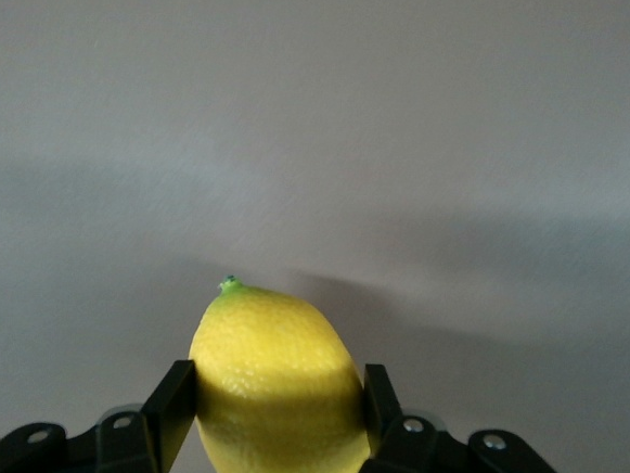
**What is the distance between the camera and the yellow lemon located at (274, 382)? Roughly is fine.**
roughly 5 inches

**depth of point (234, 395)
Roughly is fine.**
roughly 6 inches

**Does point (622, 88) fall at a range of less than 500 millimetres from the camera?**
yep

